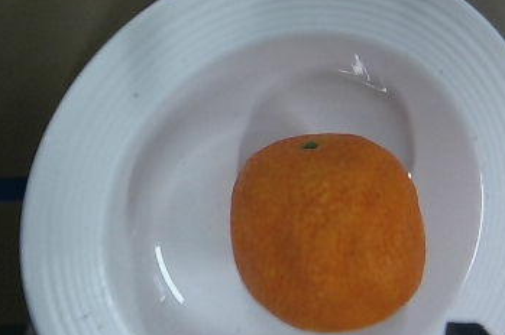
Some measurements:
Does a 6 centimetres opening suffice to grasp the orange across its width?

Nope

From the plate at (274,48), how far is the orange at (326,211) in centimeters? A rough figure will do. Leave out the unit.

7

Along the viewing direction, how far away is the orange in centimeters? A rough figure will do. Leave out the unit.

25

